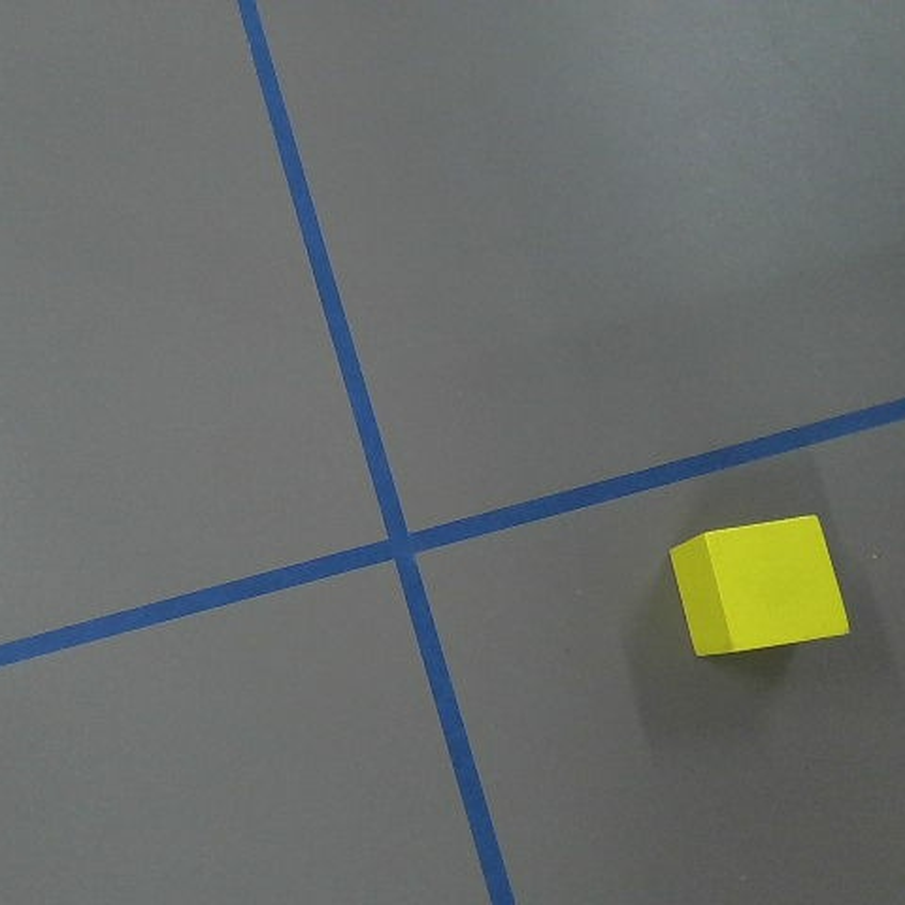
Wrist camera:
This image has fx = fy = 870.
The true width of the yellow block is 2.5 inches.
